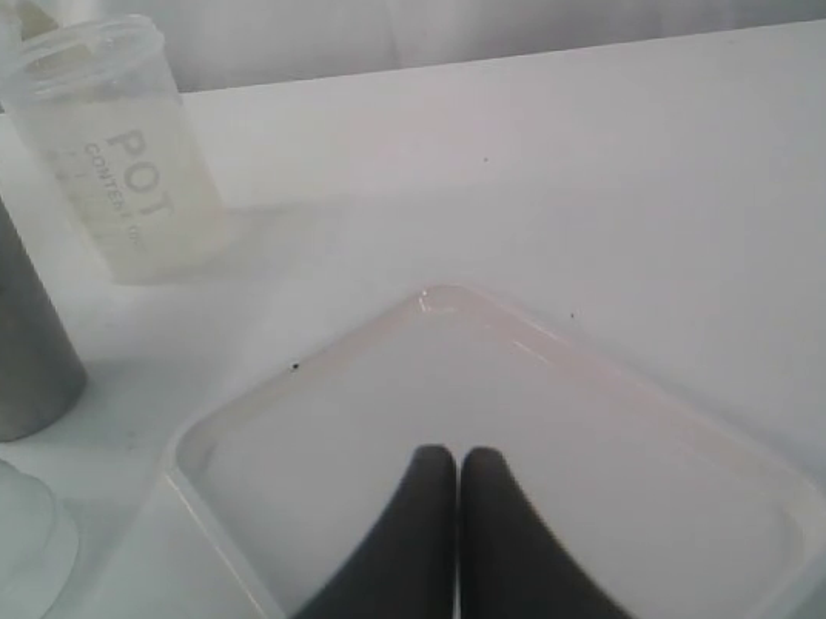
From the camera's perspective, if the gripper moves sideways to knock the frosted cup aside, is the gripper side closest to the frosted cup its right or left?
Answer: Left.
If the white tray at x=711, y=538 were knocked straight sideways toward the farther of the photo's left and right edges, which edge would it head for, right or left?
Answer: Left.
